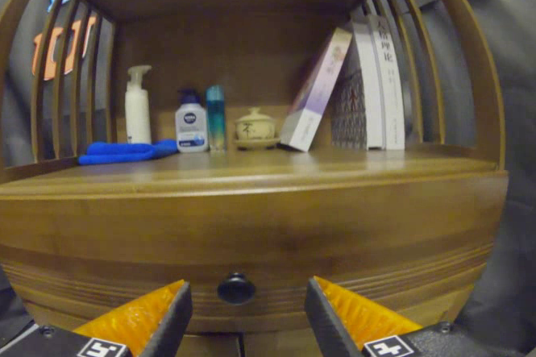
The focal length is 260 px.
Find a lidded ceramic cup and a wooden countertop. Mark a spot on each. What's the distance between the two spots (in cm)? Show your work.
Lidded ceramic cup: pixel (255, 127), depth ≈ 43.7 cm
Wooden countertop: pixel (242, 176), depth ≈ 18.8 cm
Gap across the image ≈ 10.1 cm
Depth gap = 43.7 - 18.8 = 24.9 cm
Straight-line distance = √(gap across the image² + depth gap²) = √(10.1² + 24.9²) = 26.9 cm
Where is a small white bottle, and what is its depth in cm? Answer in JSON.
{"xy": [191, 121], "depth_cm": 47.5}
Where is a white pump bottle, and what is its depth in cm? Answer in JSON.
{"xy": [138, 104], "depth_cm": 42.6}
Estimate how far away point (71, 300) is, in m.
0.187
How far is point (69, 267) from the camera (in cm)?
18.0
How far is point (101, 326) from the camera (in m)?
0.080
